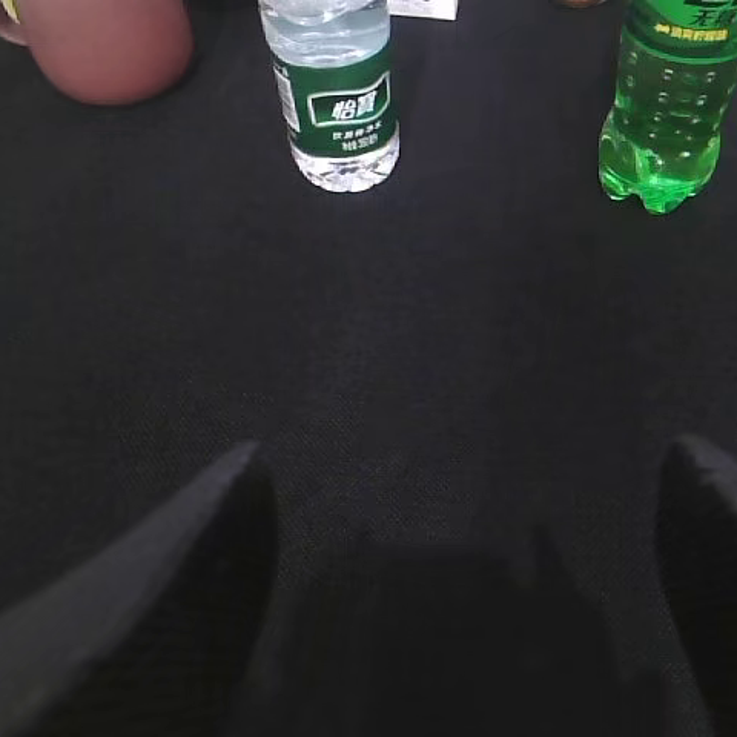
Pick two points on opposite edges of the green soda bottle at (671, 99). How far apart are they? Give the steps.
Actual size ~ 4.7 cm
Edges: (616, 89), (726, 110)
Apparent size = sqrt((726 - 616)**2 + (110 - 89)**2) = 112 px
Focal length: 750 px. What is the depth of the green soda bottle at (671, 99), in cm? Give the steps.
Distance = focal length * actual size / apparent size = 750 * 4.7 / 112 = 31.5 cm
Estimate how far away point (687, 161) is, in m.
0.336
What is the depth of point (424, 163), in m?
0.379
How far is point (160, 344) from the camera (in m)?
0.310
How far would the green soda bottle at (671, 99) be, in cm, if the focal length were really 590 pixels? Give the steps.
Distance = focal length * actual size / apparent size = 590 * 4.7 / 112 = 24.8 cm
